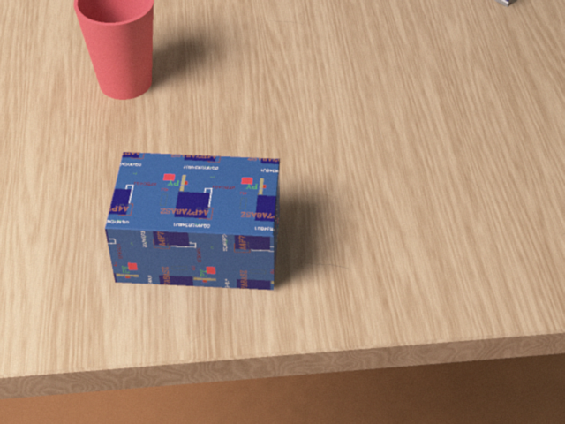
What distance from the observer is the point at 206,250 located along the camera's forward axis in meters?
0.689

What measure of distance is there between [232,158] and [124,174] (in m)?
0.079

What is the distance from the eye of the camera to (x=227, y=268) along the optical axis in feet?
2.304

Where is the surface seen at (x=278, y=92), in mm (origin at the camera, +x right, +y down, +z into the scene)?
(-3, -105, 867)

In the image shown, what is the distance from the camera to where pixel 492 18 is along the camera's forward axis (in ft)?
3.089

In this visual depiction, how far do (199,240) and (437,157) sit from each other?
23.5cm

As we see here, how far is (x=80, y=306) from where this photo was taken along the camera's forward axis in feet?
2.324

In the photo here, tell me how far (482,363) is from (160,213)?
121.0 centimetres

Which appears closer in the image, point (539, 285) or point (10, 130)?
point (539, 285)

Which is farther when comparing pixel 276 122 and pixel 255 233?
pixel 276 122

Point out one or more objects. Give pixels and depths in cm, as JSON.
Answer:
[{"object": "box", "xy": [195, 221], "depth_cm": 68.2}]

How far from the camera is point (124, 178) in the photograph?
709 mm

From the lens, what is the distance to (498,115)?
2.783ft

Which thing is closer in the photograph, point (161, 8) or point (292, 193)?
point (292, 193)

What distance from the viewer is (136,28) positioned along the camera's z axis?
801 millimetres

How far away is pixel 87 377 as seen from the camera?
0.680 metres

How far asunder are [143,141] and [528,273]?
0.328m

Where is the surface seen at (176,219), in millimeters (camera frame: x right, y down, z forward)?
(-73, 5, 683)
